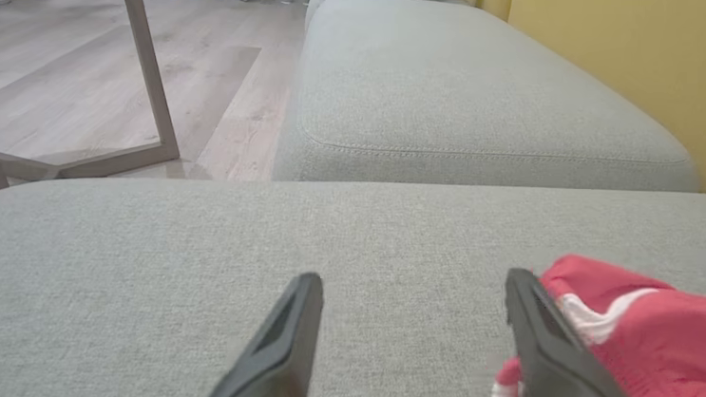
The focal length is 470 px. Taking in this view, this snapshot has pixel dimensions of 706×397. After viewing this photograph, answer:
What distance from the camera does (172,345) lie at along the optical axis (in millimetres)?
221

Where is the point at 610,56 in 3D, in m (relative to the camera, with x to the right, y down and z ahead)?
(0.498, -0.278, 0.870)

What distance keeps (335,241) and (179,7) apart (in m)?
3.153

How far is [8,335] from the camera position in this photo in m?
0.230

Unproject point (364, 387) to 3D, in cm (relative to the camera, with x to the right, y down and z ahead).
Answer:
(0.5, 8.2, 19.6)

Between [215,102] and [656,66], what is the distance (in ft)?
4.309

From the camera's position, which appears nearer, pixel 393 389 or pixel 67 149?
pixel 393 389

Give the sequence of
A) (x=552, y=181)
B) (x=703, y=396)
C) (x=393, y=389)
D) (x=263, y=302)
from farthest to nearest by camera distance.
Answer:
(x=552, y=181)
(x=263, y=302)
(x=393, y=389)
(x=703, y=396)

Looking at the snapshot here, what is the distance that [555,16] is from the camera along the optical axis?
1.135 metres

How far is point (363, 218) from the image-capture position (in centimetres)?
32.7

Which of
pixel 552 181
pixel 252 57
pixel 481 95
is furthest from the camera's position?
pixel 252 57

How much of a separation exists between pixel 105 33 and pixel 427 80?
2166 mm

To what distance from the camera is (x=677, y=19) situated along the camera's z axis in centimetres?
69.7

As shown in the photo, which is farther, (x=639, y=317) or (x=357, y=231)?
(x=357, y=231)

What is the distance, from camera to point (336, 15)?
1149 mm

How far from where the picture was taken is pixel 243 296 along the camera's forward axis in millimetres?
249

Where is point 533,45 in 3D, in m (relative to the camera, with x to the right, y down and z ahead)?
(0.394, -0.335, 1.005)

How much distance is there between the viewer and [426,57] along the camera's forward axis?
2.516 feet

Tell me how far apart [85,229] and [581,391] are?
32.3 centimetres

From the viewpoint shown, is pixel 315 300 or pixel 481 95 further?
pixel 481 95

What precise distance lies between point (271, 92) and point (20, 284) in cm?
154.2

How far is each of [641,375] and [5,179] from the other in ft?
3.219

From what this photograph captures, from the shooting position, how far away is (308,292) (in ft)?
0.315
